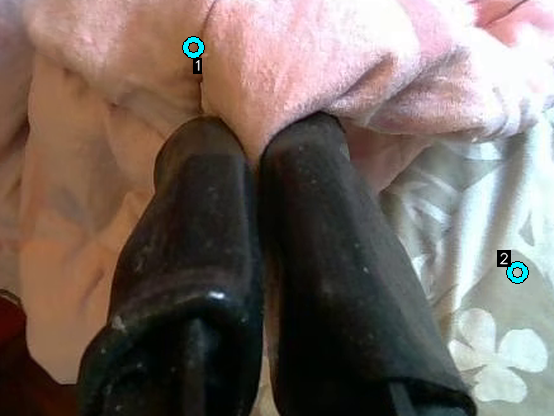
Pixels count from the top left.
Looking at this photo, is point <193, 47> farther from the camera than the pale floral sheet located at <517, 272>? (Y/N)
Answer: N
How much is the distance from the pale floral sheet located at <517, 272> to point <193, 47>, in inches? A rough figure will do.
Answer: about 8 inches
